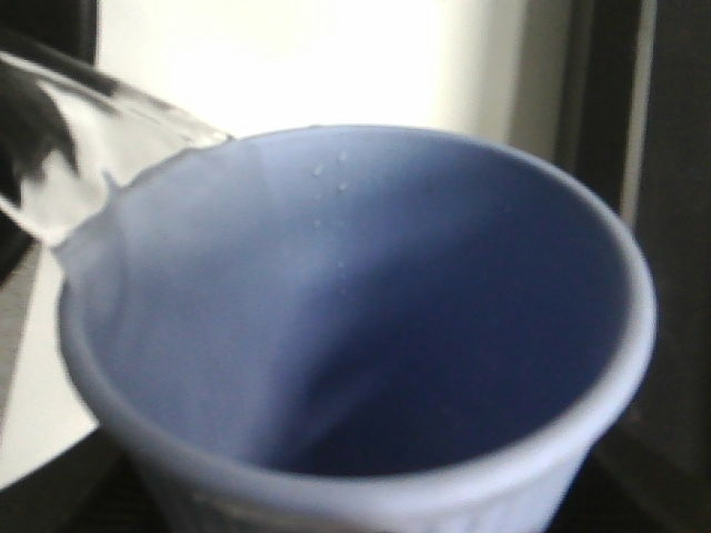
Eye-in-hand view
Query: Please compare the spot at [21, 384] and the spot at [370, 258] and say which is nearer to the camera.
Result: the spot at [370, 258]
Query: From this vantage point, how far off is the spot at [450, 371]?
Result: roughly 11.6 centimetres
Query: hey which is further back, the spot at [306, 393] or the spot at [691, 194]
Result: the spot at [691, 194]
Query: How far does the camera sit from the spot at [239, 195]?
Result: roughly 10.7 centimetres
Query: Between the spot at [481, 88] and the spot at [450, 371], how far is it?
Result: roughly 26.3 centimetres
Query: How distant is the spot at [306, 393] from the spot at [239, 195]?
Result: roughly 5.2 centimetres
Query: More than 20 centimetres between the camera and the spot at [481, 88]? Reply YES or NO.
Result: YES
